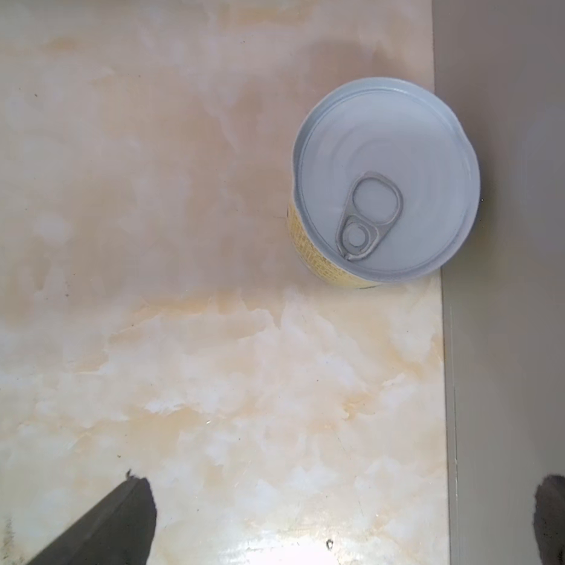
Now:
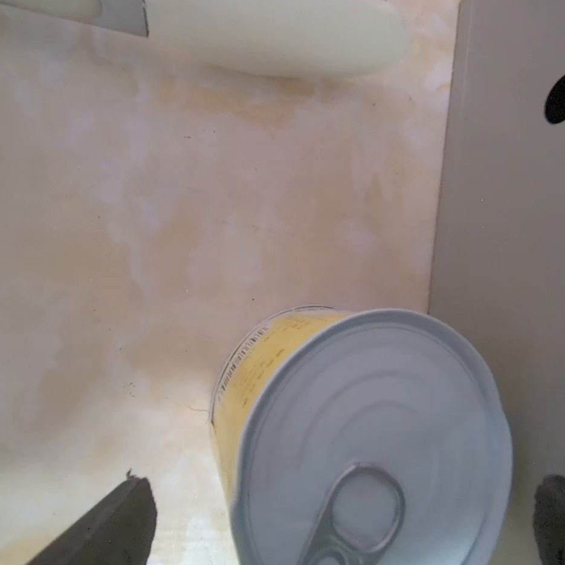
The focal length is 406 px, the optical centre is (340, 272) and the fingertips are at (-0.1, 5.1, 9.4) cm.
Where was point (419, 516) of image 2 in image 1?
[416, 207]
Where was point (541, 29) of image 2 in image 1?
out of view
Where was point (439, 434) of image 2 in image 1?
[420, 154]
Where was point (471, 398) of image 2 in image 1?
[441, 130]
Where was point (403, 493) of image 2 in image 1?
[401, 193]
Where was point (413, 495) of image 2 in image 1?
[408, 194]
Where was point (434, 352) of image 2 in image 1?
[409, 103]
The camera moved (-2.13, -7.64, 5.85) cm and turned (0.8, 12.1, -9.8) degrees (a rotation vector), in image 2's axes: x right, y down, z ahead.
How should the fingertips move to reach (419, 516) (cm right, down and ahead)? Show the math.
Match in image 1: (416, 207)
Lens distortion: small
Corrected for the turn = (416, 207) rotated by (-0.8, -12.1, 9.8) degrees = (339, 220)
Disparity in y = 220 − 516 = -296 px
Pixels from centre = 220 − 272 = -52 px
Depth = (focal length × move down − pixels from centre × move ahead) / disparity = (406 × (-7.64) − (-52) × 5.85) / (-296) = (-3101.84 − (-304.2)) / (-296) = -2797.64 / (-296) = 9.5 cm
Right of the camera ≈ 1.8 cm
Down from the camera ≈ 5.3 cm
From the fingertips = (right, down, depth) − fingertips = (1.8, 5.3, 9.5) − (-0.1, 5.1, 9.4) = (1.9, 0.2, 0.1) cm
Between the fingers? yes
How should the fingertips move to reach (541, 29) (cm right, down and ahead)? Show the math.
Match in image 1: out of view, so can't triangulate
Estimated depth ≈ 14.0 cm
Right of the camera ≈ 7.0 cm
Down from the camera ≈ -7.8 cm
From the fingertips = (right, down, depth) − fingertips = (7.0, -7.8, 14.0) − (-0.1, 5.1, 9.4) = (7.1, -12.9, 4.6) cm
Between the fingers? no
